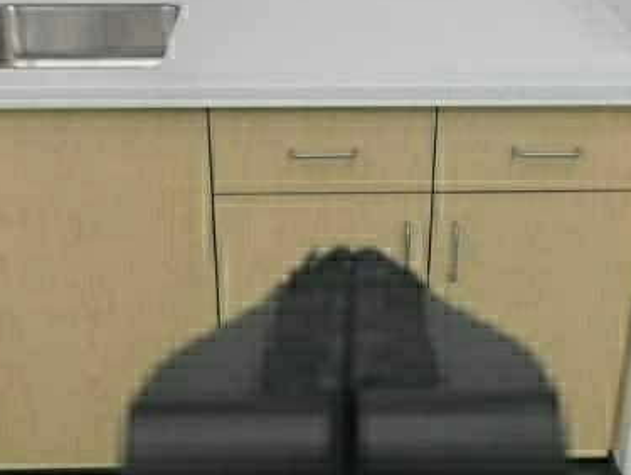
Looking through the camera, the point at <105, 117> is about 1.55 m away.
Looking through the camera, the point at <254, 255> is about 1.66 m away.
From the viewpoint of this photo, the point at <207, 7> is 1.87 m away.
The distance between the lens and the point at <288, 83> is 1.52 m.
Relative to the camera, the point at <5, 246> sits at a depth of 1.66 m.
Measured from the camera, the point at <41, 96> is 1.52 m away.
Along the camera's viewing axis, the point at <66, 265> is 1.67 m out.
